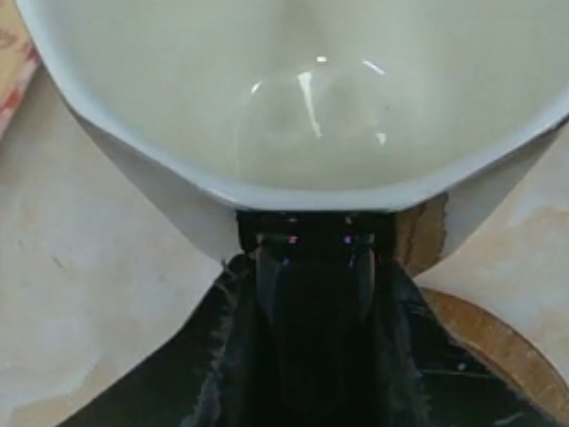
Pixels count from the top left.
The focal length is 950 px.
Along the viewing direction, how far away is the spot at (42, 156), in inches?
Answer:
Maybe 10.3in.
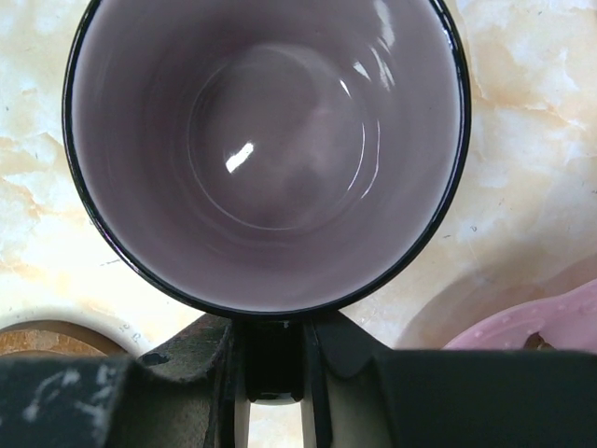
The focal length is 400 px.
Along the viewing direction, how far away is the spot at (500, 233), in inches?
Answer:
Maybe 7.0in.
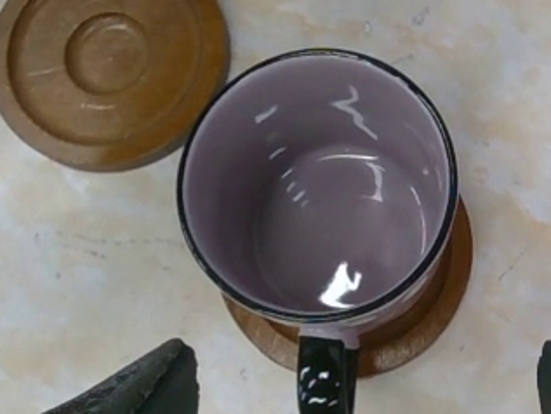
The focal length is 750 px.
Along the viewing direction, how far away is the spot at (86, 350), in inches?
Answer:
Maybe 13.3in.
